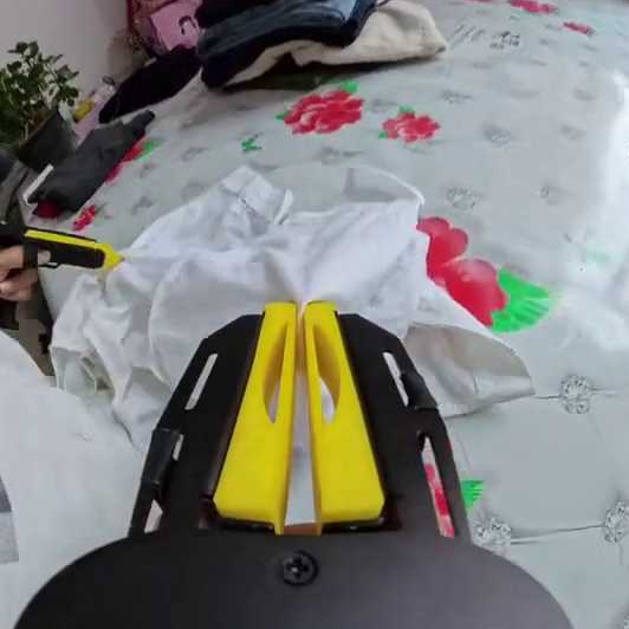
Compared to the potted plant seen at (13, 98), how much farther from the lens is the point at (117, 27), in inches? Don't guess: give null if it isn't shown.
14.3 in.
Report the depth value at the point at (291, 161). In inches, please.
18.3 in.
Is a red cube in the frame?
No.
